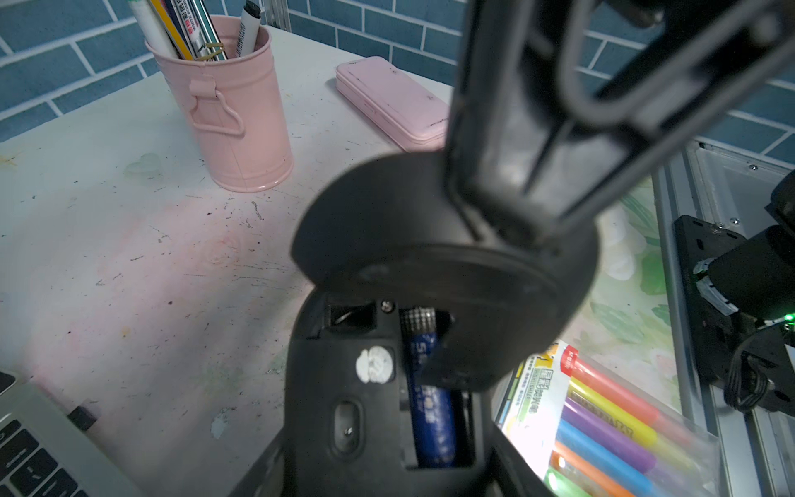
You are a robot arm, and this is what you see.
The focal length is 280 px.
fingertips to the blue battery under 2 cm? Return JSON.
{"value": false}
